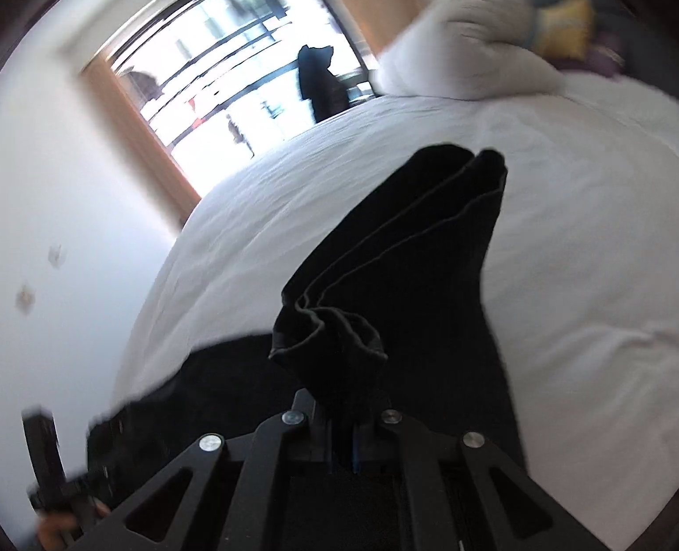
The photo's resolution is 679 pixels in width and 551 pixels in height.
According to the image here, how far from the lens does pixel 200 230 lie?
28.47 inches

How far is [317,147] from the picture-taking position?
2.610ft

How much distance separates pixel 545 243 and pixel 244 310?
0.378 metres

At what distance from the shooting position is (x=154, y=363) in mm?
373

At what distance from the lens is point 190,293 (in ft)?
1.534

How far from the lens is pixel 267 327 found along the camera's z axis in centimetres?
31.0

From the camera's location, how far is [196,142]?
2.547 m

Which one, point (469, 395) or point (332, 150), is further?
point (332, 150)

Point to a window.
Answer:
[249, 77]

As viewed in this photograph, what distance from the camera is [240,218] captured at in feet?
2.014

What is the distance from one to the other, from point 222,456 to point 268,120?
121.09 inches

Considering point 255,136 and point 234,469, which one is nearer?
point 234,469

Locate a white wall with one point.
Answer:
(73, 231)

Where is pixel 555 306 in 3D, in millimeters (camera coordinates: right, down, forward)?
(187, 23, 178)

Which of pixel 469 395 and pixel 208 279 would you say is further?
pixel 208 279

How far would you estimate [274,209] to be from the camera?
0.555 m

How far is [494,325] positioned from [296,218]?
374 mm

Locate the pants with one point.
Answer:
(408,253)

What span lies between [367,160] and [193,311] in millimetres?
449

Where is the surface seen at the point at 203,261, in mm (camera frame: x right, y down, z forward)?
(-297, -34, 538)
